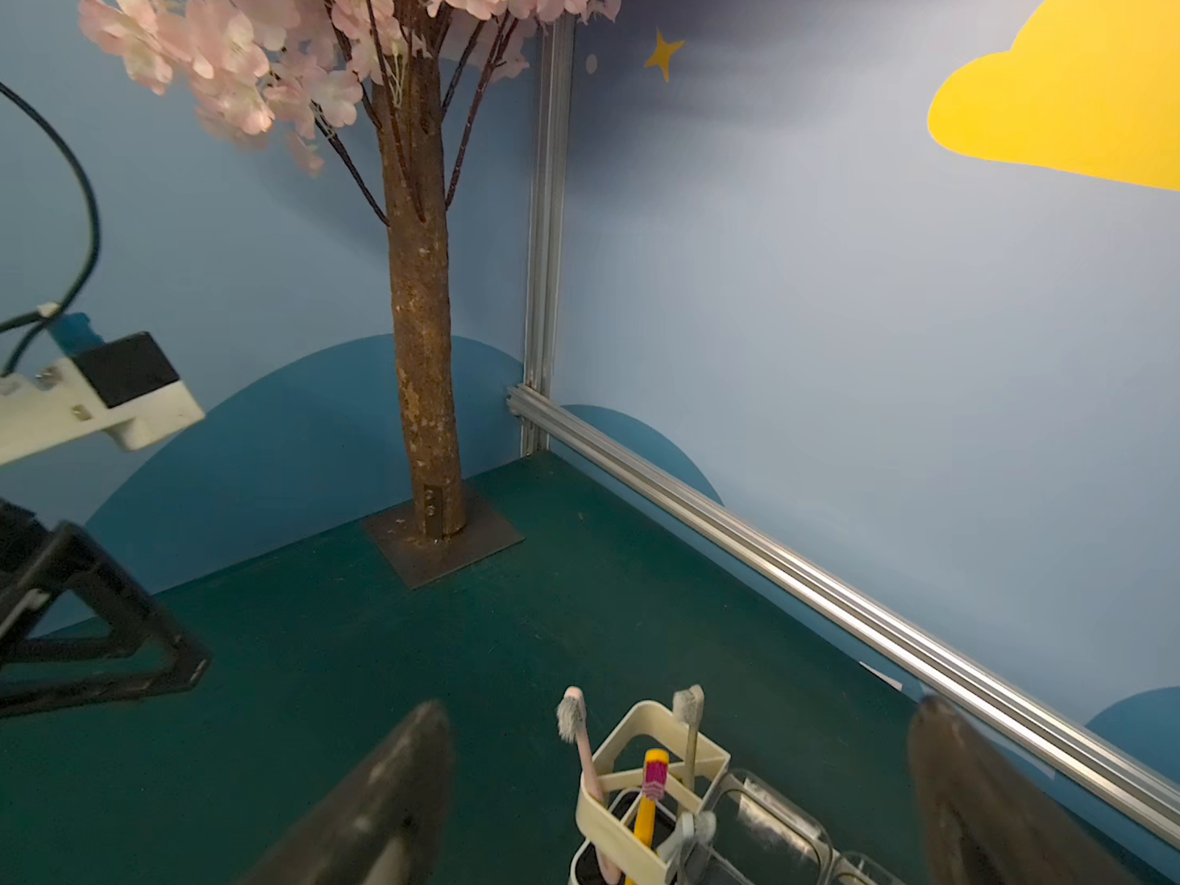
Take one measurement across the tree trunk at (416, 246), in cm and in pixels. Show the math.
True size ~ 46.3 cm
Edges: (406, 58), (433, 540)
Size in the image = sqrt((433 - 406)**2 + (540 - 58)**2) = 483 px
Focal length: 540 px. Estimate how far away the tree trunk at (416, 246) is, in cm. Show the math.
Depth = focal length * true size / size in the image = 540 * 46.3 / 483 = 51.8 cm
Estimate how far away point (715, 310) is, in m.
0.651
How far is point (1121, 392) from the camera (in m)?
0.421
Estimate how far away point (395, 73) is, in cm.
43.9
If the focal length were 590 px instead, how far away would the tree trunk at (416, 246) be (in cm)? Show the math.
Depth = focal length * true size / size in the image = 590 * 46.3 / 483 = 56.6 cm
